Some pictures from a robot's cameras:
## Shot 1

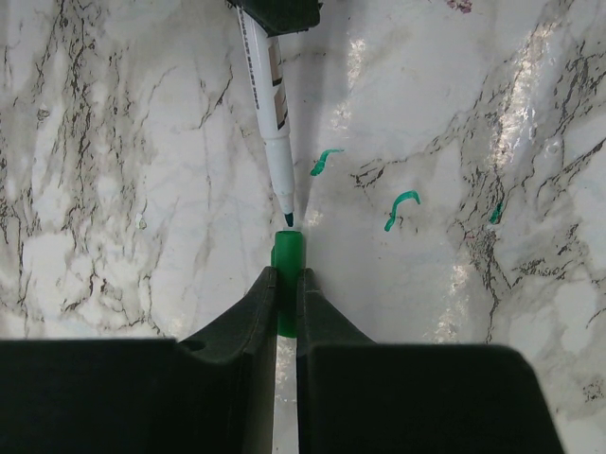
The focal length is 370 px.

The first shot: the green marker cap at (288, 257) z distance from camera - 0.144 metres
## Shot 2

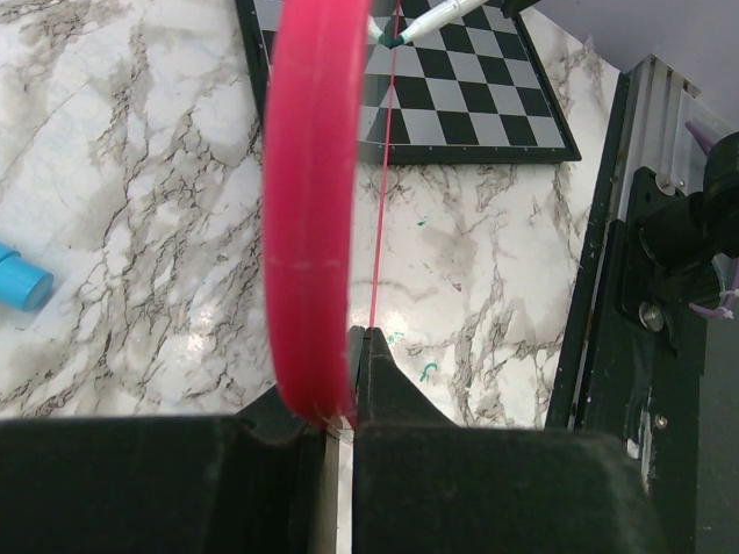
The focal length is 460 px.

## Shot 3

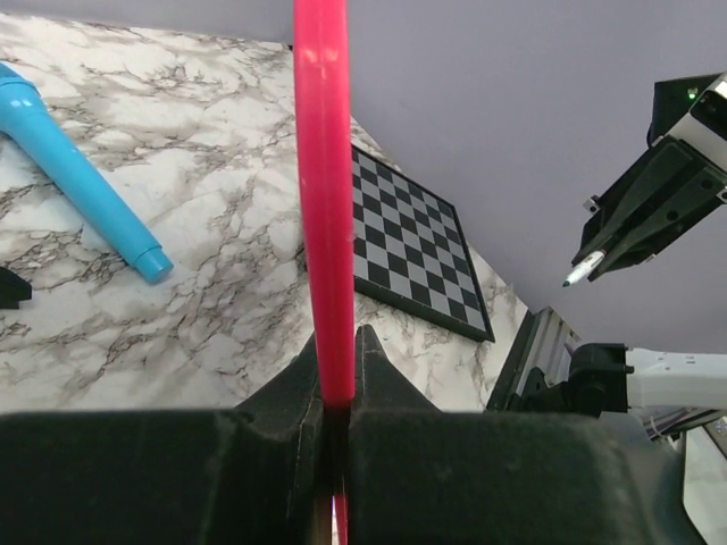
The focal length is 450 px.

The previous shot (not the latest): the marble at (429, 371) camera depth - 0.336 metres
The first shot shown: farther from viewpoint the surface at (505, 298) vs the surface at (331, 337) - the surface at (505, 298)
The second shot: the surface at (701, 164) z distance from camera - 0.570 metres
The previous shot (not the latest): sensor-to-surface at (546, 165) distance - 0.467 metres
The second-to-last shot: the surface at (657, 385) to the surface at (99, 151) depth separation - 0.106 metres
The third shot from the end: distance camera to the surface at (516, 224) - 0.137 metres
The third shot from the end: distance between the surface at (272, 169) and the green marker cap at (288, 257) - 0.036 metres
